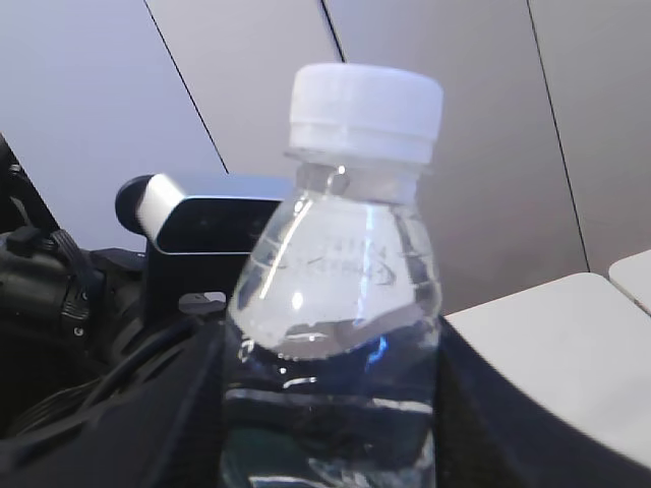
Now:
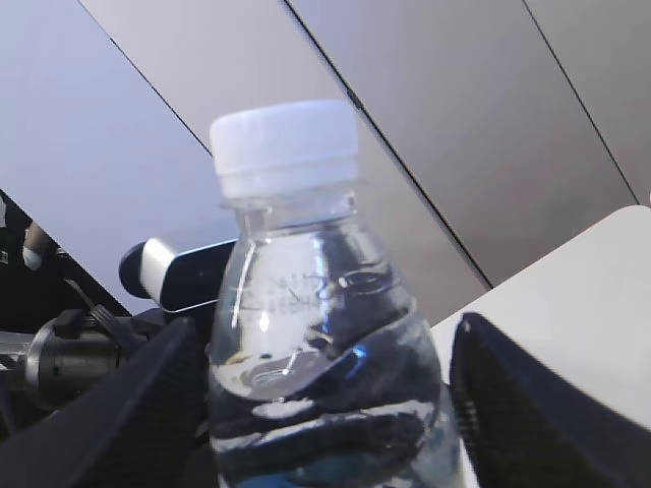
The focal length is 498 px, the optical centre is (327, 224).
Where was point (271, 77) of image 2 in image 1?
[280, 53]
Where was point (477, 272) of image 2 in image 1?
hidden
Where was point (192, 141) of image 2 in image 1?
[184, 94]
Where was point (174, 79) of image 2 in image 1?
[183, 26]
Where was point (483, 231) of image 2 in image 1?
[442, 259]
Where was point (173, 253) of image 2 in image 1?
[182, 194]
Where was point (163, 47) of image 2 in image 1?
out of view
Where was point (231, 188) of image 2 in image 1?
[303, 138]
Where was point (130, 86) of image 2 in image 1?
[136, 20]
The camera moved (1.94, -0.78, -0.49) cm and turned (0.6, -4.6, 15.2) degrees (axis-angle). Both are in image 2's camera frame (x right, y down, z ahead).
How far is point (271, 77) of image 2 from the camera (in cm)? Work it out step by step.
Match in image 1: (280, 53)
Lens distortion: small
Without the rotation = (280, 53) rotated by (-0.6, 4.6, -15.2) degrees = (278, 73)
Disparity in x = 278 - 271 = 7 px, too small to triangulate
Depth by eye ≈ 117.1 cm
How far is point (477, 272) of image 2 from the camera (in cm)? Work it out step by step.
Match in image 1: hidden, so can't triangulate
Depth by eye ≈ 133.3 cm
